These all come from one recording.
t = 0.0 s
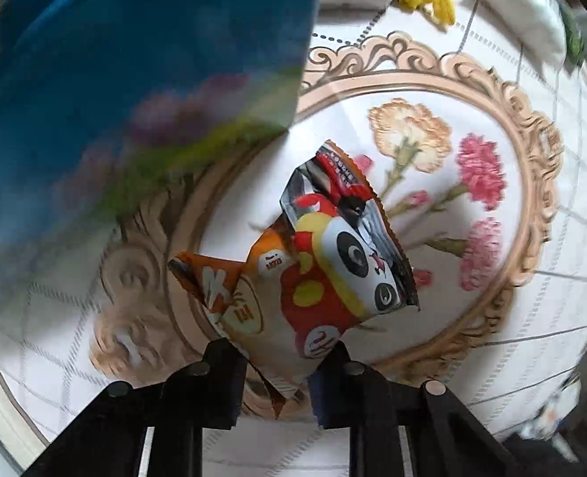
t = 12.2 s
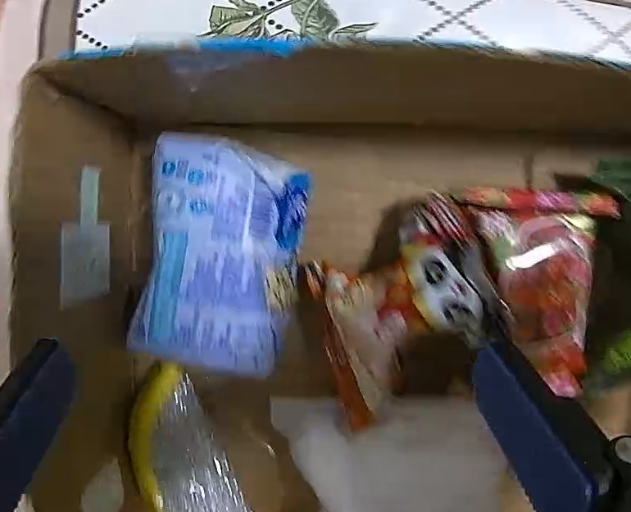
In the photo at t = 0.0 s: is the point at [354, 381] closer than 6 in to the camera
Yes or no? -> Yes
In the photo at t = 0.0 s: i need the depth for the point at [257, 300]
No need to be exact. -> It's 3 in away.
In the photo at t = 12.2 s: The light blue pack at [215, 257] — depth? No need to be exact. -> 8 in.
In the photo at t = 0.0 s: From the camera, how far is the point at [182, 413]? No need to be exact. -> 2 in.
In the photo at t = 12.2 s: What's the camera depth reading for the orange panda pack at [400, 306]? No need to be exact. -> About 8 in.
